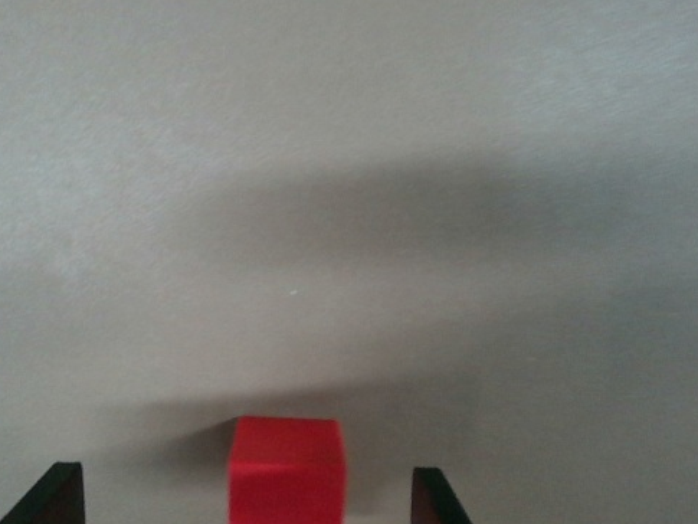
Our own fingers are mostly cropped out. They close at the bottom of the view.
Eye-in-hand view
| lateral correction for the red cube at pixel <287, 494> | right |
